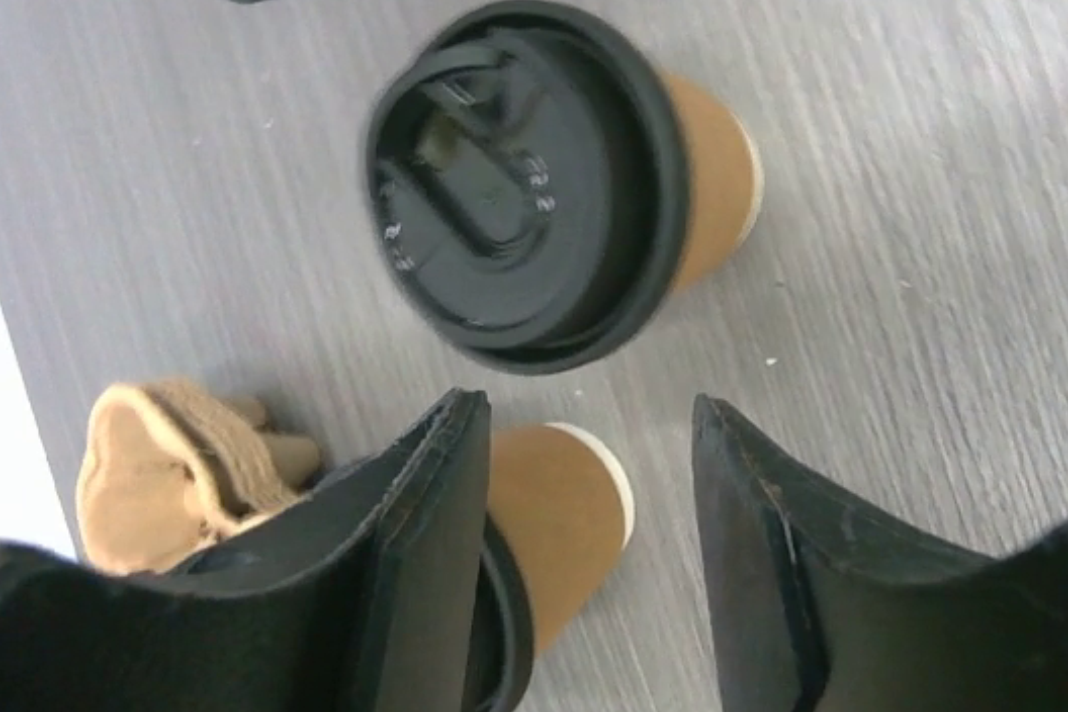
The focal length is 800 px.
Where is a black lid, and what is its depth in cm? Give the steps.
Pixel: (526, 156)
Endpoints: (413, 67), (654, 307)
Size in the image = √((654 - 413)² + (307 - 67)²) = 340 px
Real size ≈ 7.7 cm
Depth = focal length × real size / size in the image = 800 × 7.7 / 340 = 18.1 cm
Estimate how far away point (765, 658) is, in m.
0.09
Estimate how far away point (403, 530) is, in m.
0.09
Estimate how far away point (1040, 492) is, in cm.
22.7
